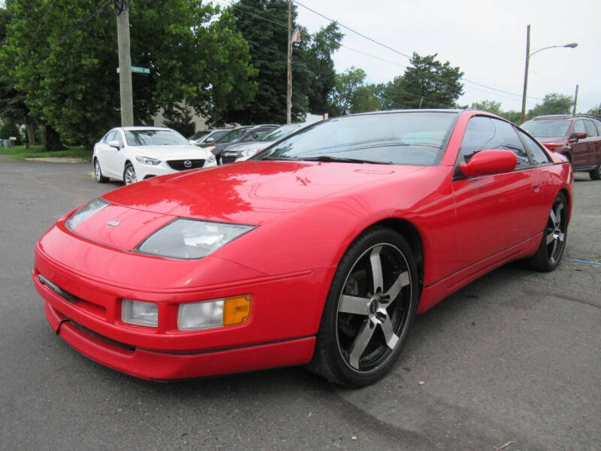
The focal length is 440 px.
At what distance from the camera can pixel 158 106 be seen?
22.6 metres

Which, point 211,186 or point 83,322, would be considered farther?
point 211,186

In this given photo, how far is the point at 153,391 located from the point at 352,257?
1035 millimetres

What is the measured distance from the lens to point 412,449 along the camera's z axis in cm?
164

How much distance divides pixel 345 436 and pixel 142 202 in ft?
4.87

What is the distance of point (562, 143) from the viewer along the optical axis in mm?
10234

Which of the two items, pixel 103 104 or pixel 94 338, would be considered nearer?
pixel 94 338

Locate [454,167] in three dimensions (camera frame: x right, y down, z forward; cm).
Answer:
(89, -33, 257)

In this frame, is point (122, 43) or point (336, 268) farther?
point (122, 43)

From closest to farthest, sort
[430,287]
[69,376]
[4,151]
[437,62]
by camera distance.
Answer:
[69,376] < [430,287] < [4,151] < [437,62]

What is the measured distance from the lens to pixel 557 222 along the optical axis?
13.0 ft

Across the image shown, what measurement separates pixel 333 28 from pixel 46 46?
4039cm

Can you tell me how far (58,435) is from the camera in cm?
164

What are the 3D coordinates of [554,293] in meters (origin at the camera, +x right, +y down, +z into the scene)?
(1.93, 0.52, 3.38)

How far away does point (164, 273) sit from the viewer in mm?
1640

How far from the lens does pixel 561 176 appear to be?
3877 millimetres

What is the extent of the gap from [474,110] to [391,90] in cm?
6499

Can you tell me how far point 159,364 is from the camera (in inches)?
64.7

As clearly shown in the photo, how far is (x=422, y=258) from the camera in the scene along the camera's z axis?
92.0 inches

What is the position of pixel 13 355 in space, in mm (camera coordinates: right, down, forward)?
(-1426, 645, 2211)

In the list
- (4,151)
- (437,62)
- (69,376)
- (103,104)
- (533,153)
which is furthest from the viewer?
(437,62)

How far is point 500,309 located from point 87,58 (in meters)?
19.0

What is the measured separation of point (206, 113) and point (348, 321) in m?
24.4
